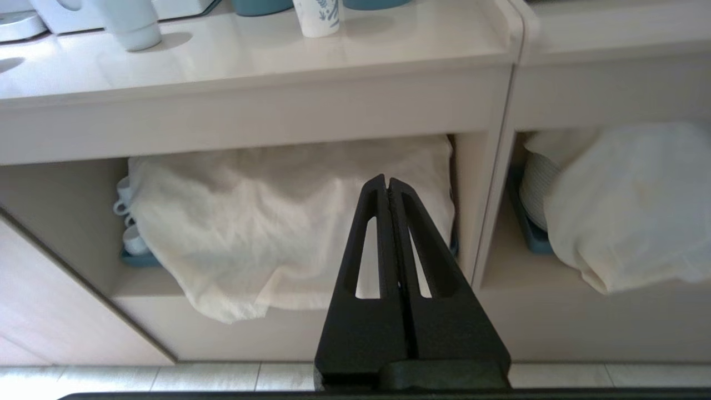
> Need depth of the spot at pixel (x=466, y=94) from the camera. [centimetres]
43.5
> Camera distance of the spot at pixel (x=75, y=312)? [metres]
0.862
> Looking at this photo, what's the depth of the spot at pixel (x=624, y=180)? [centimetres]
63.4
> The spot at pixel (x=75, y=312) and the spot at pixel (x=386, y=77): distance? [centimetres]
92.9
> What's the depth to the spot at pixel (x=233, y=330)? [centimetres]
93.1
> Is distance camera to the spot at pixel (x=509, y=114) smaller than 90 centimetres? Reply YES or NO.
YES
